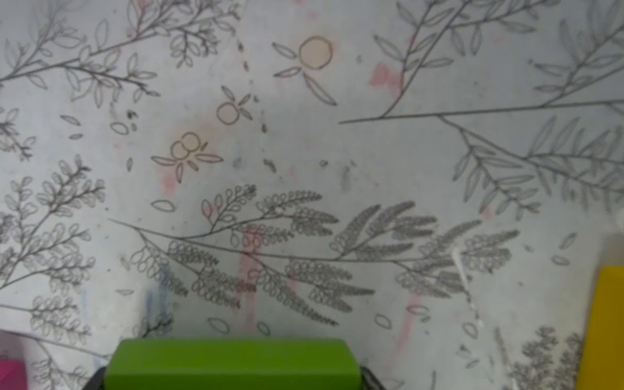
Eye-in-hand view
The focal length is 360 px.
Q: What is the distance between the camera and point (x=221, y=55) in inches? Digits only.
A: 3.7
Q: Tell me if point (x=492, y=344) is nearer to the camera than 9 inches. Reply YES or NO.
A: YES.
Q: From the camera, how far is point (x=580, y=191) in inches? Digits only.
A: 4.6
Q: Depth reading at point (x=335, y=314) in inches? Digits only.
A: 4.4
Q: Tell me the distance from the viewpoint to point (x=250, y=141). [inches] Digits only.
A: 3.9
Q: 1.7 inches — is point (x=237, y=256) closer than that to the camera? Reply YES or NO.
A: NO.
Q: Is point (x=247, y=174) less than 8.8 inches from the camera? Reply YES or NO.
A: YES.
